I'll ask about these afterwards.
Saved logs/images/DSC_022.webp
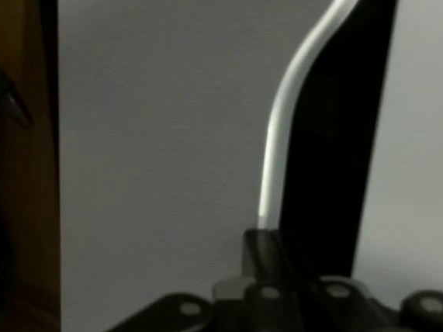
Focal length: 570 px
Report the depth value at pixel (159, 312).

11.5 cm

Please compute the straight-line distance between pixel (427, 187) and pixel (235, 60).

6.7 cm

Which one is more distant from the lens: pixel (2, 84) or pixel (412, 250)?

Pixel (2, 84)

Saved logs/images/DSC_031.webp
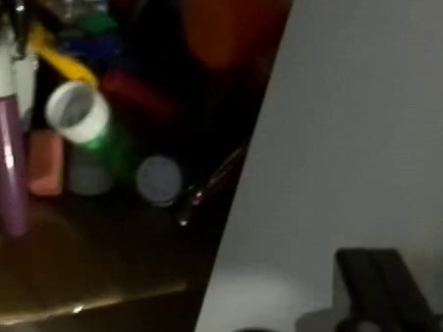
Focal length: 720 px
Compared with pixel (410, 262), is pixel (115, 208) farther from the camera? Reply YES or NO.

YES

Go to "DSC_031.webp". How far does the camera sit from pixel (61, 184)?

27.7 cm

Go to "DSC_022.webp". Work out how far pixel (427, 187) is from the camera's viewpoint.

17.3 cm

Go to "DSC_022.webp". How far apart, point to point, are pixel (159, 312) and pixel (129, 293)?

8.5 cm

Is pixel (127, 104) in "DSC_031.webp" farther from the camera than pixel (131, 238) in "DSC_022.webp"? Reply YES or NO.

YES

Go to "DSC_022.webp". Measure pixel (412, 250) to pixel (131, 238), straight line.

9.0 cm

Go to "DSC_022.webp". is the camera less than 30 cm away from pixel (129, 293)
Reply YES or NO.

YES

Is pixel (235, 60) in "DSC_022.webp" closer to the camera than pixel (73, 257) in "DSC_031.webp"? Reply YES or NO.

YES

